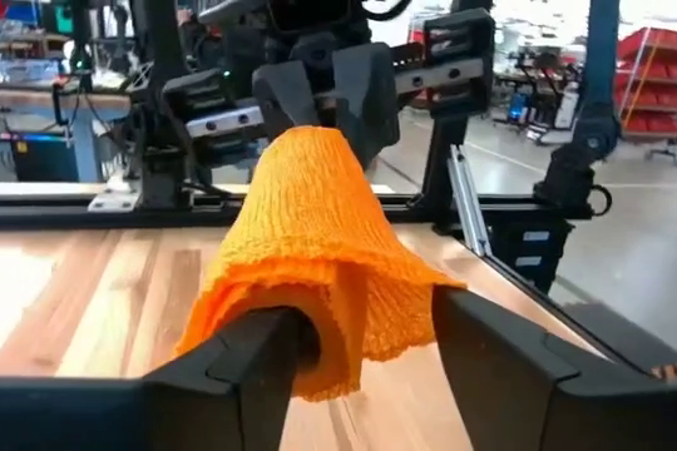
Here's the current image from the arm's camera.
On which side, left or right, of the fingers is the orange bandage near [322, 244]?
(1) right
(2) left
2
